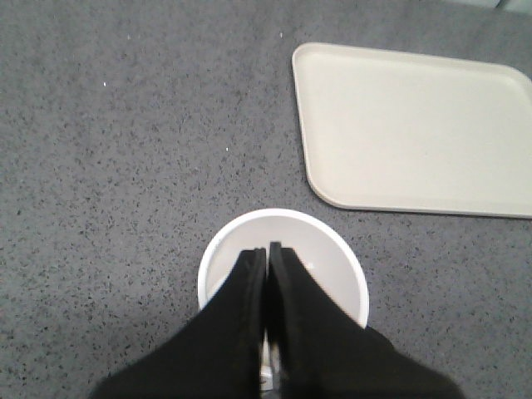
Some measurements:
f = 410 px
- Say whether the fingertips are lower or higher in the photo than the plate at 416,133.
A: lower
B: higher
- A
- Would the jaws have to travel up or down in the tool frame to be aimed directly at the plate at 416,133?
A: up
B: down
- B
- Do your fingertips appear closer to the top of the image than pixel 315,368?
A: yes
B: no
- A
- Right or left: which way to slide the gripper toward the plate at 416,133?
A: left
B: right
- B
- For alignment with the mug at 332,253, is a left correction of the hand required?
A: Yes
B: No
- B
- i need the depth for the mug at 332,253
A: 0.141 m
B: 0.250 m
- B
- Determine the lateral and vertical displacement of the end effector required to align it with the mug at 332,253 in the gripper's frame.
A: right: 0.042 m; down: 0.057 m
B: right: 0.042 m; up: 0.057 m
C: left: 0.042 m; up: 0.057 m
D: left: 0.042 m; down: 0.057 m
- A
